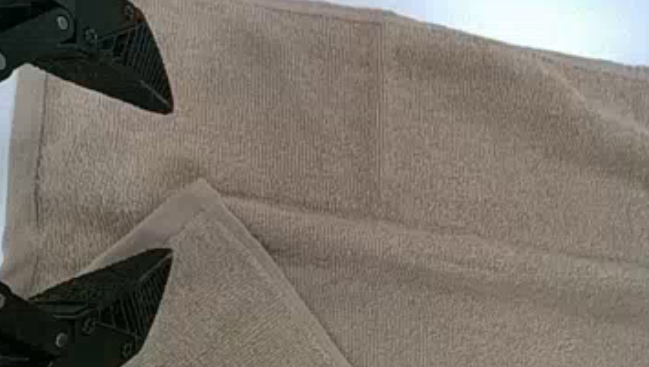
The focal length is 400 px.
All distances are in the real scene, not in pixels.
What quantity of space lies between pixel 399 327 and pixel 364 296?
30 mm

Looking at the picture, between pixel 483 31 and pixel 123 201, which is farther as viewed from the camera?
pixel 483 31

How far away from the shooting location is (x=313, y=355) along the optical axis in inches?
9.55

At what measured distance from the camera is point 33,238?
0.218 m

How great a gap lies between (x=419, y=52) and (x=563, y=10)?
111 mm

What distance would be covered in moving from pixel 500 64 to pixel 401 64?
0.214 ft

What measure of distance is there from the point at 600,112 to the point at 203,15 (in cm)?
27.5

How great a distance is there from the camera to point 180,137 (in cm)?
23.9

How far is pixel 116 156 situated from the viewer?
22.8cm

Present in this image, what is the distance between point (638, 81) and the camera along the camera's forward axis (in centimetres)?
28.3

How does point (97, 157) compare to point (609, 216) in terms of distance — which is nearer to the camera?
point (97, 157)

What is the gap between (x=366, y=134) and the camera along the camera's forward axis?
251mm

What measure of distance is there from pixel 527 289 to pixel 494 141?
0.099m

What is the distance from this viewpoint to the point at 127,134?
0.760 feet

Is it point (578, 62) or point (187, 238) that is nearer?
point (187, 238)

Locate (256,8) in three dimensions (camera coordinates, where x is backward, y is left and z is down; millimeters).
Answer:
(-246, 43, -110)

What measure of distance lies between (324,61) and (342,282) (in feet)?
0.463

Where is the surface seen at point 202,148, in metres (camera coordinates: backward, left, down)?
(-0.240, 0.075, -0.021)

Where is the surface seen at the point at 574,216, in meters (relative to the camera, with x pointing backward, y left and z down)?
(-0.269, -0.169, 0.022)

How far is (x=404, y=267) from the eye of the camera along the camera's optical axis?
0.805 feet

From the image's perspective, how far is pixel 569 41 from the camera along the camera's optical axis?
27.3 cm
